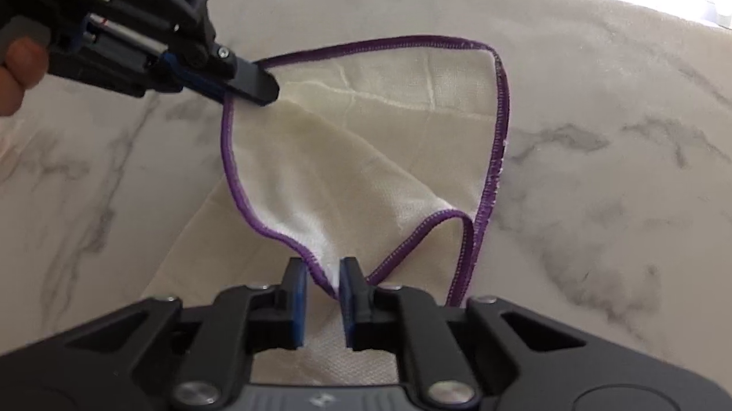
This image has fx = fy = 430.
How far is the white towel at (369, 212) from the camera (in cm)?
20.8
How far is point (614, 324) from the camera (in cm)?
14.5
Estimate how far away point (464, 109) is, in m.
0.221
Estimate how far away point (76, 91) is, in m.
0.379
